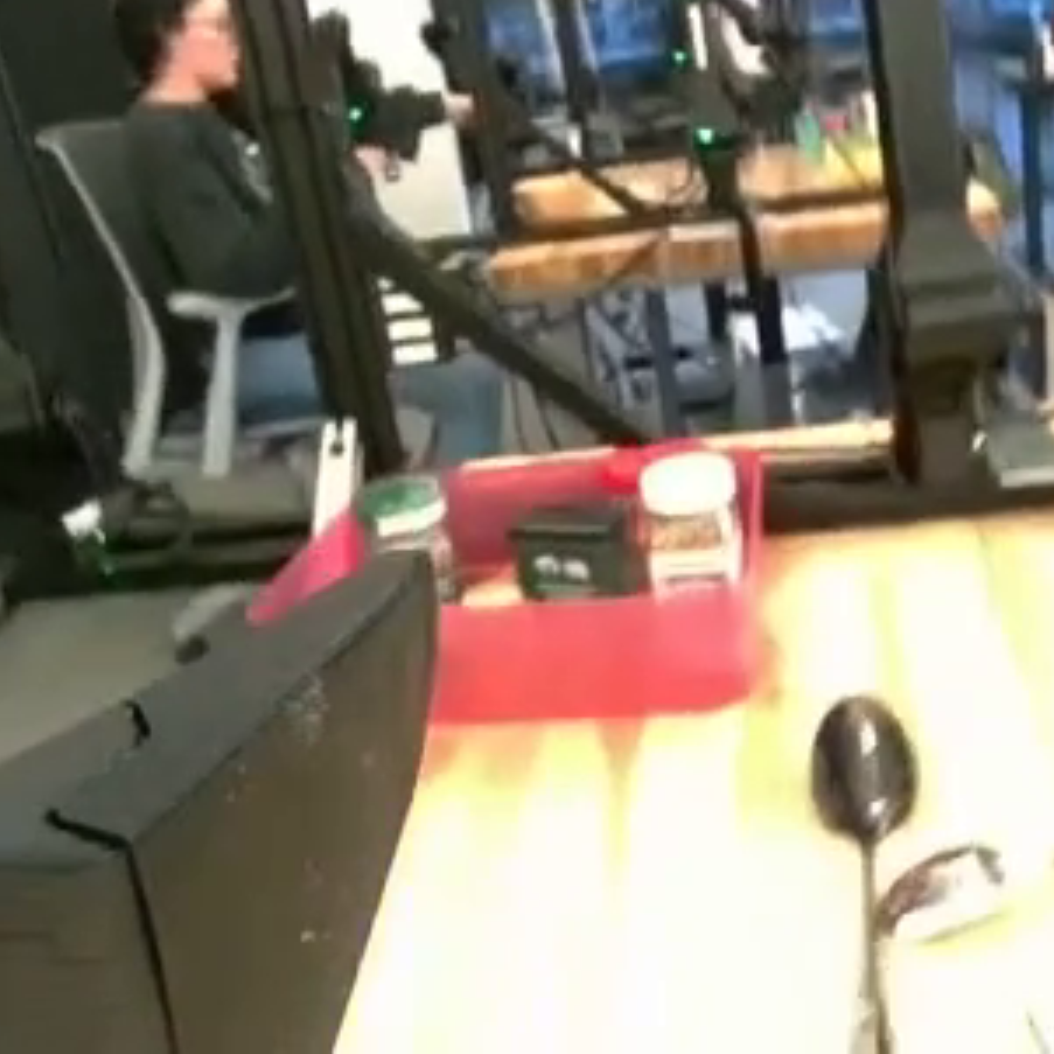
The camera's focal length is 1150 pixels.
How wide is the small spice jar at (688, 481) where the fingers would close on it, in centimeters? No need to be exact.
My estimate is 5 cm.
